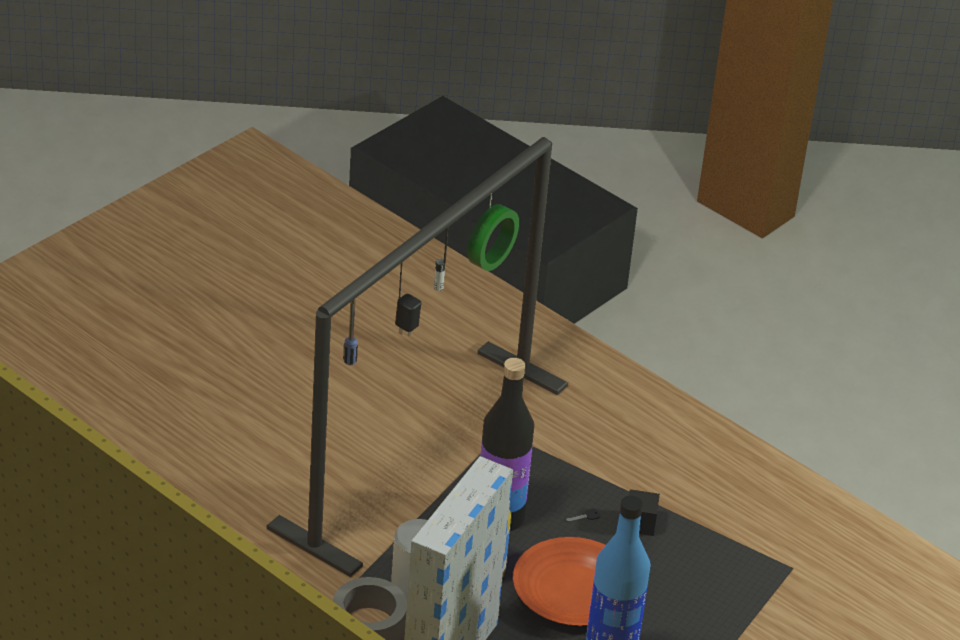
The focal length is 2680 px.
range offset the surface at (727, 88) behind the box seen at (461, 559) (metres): 2.46
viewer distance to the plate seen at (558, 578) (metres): 3.98
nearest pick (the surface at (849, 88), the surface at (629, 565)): surface at (629, 565)
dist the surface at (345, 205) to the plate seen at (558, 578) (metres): 0.97
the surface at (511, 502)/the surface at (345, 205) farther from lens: surface at (345, 205)
